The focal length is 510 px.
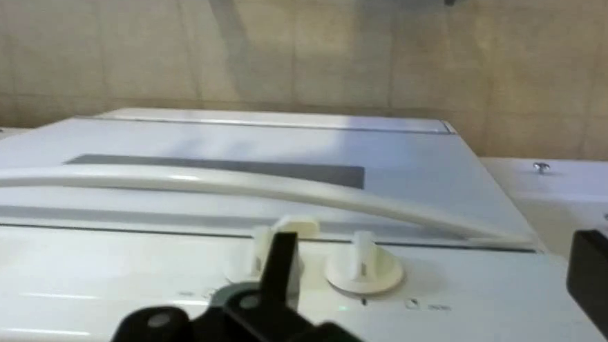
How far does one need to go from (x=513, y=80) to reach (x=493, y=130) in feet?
0.410

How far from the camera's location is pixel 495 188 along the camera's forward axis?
1.979 feet

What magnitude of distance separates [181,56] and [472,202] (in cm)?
89.1

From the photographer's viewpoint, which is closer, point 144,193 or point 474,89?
point 144,193

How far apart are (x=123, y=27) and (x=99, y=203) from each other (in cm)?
84.3

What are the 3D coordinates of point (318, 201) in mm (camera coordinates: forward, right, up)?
(456, 13, -28)

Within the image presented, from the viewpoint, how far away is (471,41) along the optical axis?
1152mm

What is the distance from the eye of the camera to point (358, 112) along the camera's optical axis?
1.222 m

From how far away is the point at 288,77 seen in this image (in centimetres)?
122.1

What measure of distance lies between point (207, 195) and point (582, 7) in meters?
0.993

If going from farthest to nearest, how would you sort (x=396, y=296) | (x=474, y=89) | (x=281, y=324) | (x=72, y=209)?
1. (x=474, y=89)
2. (x=72, y=209)
3. (x=396, y=296)
4. (x=281, y=324)

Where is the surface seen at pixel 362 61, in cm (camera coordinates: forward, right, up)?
(119.1, 13.8, 25.6)

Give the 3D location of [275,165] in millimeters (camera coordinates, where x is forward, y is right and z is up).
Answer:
(712, -39, 7)

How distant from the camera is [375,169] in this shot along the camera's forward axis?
0.698m

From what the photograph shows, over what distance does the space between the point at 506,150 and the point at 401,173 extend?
63.8 cm

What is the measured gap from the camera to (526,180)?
0.828 metres

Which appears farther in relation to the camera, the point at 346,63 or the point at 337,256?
the point at 346,63

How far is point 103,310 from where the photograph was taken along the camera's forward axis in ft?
1.141

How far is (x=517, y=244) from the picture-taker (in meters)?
0.424

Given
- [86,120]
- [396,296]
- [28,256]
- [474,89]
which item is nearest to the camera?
[396,296]

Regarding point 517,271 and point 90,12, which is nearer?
point 517,271

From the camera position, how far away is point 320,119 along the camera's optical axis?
110.2 cm

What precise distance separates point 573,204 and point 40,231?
67.8cm
